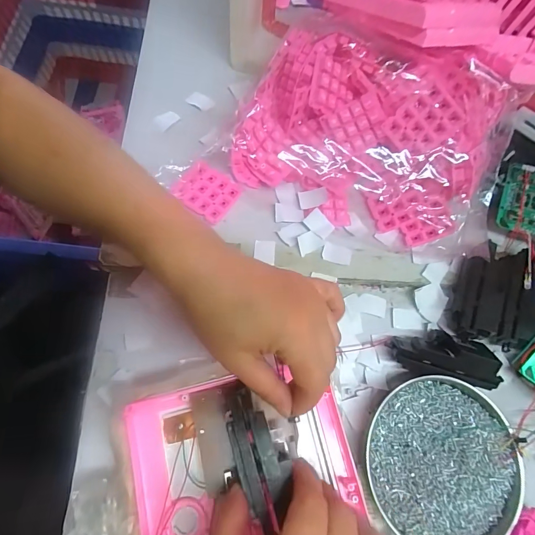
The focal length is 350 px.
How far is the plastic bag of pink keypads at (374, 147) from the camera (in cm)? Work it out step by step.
Endpoints: (263, 76), (487, 178)
Actual size ≈ 25.2 cm
Apparent size = √((487 - 263)² + (178 - 76)²) = 246 px
Depth = focal length × actual size / apparent size = 350 × 25.2 / 246 = 35.9 cm
